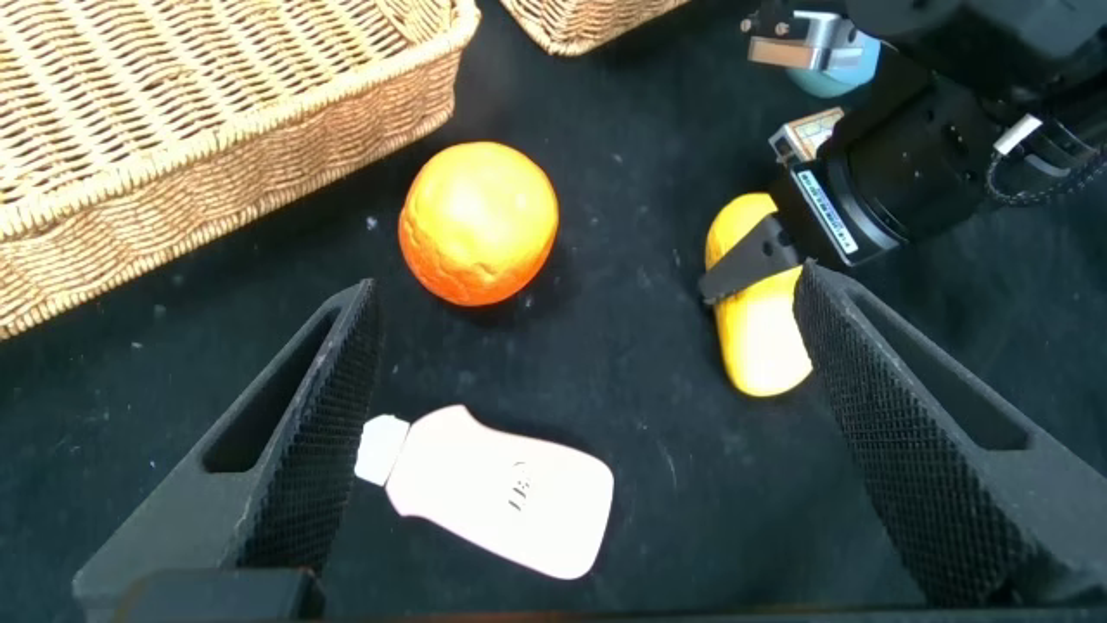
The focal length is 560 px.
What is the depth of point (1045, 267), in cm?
44.5
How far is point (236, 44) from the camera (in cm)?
29.2
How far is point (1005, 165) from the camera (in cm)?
20.2
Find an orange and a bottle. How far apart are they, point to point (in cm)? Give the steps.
Orange: pixel (478, 217), depth ≈ 23.4 cm
Bottle: pixel (512, 490), depth ≈ 23.5 cm
Gap in the image plane ≈ 11.6 cm
Depth gap = 23.5 - 23.4 = 0.1 cm
Total distance = √(gap in the image plane² + depth gap²) = √(11.6² + 0.1²) = 11.6 cm
